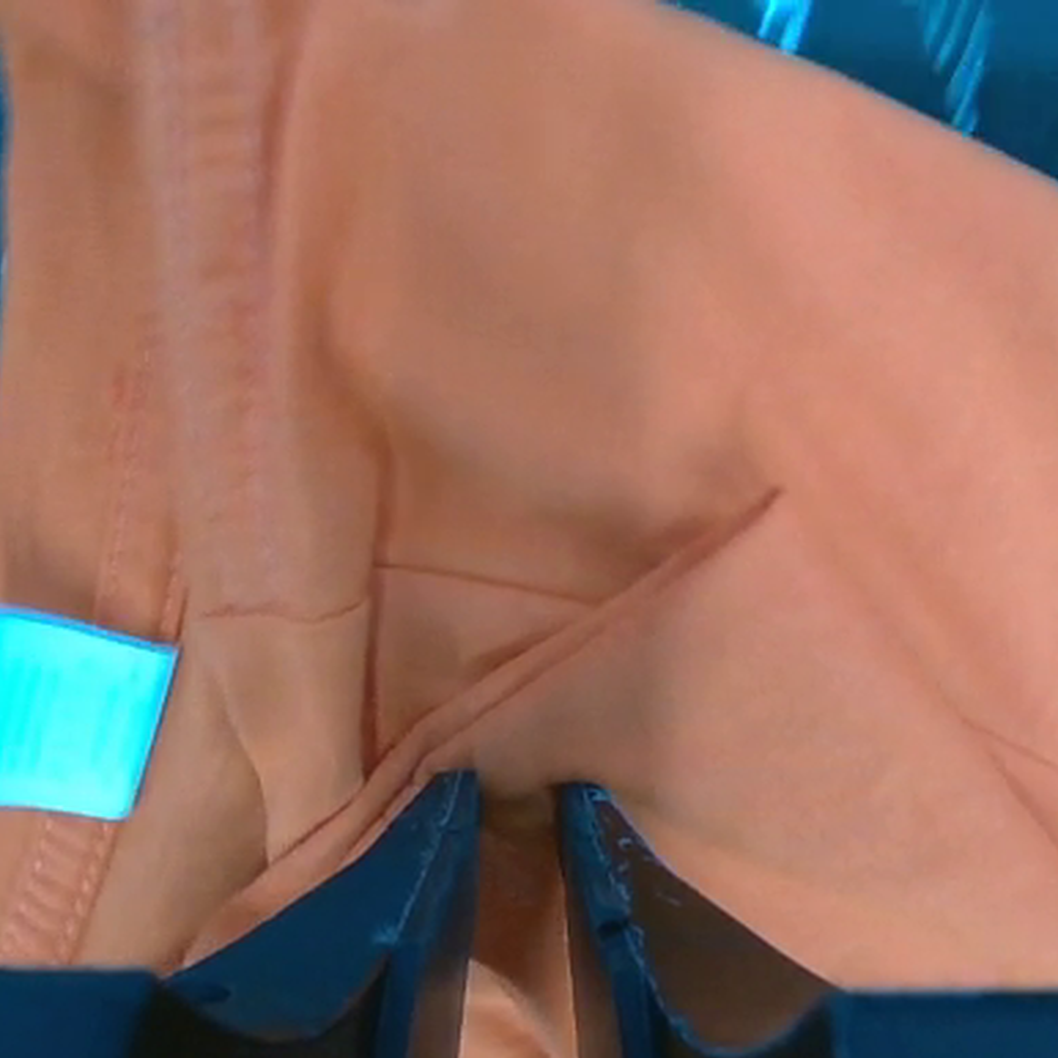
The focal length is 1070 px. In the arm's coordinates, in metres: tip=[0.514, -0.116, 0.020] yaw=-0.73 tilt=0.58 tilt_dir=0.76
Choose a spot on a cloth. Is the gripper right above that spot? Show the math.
Cloth: pixel (557, 390)
Spot straight below the gripper: (513, 806)
Error right in the image ≈ 0.005 m
Error up in the image ≈ 0.056 m
Image right, in the arm's axes = (cos(yaw), sin(yaw)) = (cos(-0.73), sin(-0.73)) = (0.745, -0.667)
Image up, in the arm's axes = (-sin(yaw), cos(yaw)) = (0.667, 0.745)
Move = error right * image right + error up * image up = 0.005 * (0.745, -0.667) + 0.056 * (0.667, 0.745) = (0.041, 0.038) m
New position = tip + move = (0.514, -0.116) + (0.041, 0.038) = (0.555, -0.078) m
Length of the move = sqrt(0.041^2 + 0.038^2) = 0.056 m
Lined up (within 0.02 m)? 0.056 >= 0.02, so no
